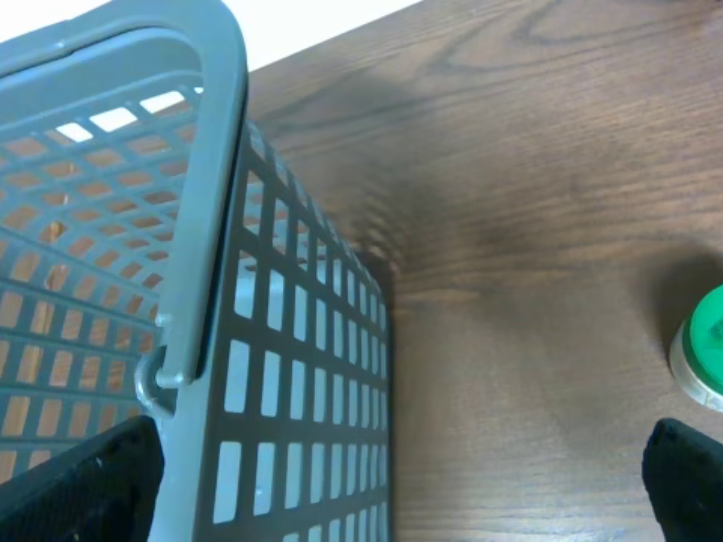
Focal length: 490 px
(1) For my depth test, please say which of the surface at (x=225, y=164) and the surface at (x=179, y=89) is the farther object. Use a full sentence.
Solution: Between the surface at (x=225, y=164) and the surface at (x=179, y=89), the one lying at greater depth is the surface at (x=179, y=89).
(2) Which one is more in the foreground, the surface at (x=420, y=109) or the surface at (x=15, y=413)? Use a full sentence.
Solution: Of the surface at (x=420, y=109) and the surface at (x=15, y=413), the shallower in depth is the surface at (x=15, y=413).
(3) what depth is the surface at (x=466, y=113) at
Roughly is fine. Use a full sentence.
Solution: Looking through the camera, the surface at (x=466, y=113) is about 0.46 metres away.
